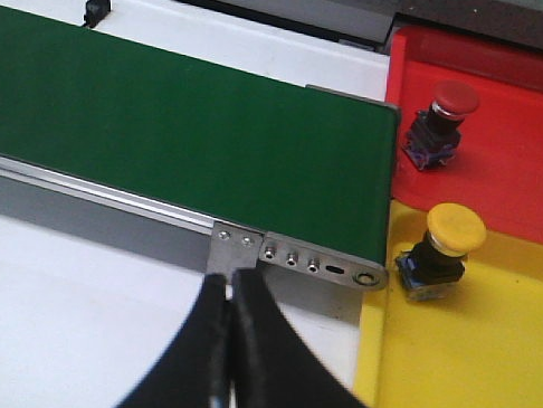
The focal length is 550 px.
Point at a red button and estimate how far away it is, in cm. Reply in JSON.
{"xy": [454, 96], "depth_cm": 44.0}
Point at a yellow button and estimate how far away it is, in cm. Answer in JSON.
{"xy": [457, 230], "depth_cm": 35.3}
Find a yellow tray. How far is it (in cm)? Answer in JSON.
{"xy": [484, 364], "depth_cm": 37.5}
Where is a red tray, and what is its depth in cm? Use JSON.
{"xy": [518, 169], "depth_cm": 50.2}
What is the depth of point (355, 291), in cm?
40.3
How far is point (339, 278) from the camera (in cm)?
34.8
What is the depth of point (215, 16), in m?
0.62
